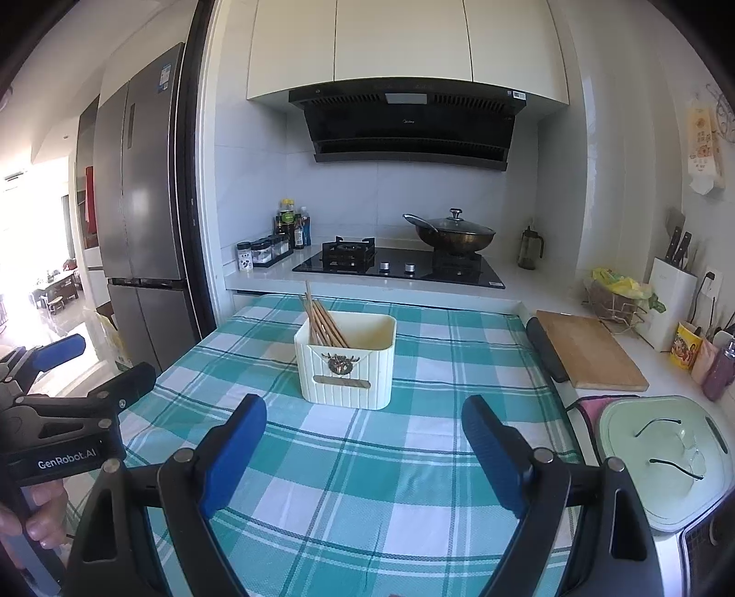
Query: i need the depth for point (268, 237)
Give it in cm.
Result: 115.2 cm
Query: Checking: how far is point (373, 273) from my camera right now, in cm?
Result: 96.5 cm
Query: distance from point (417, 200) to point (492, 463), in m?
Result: 1.331 m
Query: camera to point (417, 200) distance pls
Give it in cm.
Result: 124.9 cm
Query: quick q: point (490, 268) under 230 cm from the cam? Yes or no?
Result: Yes
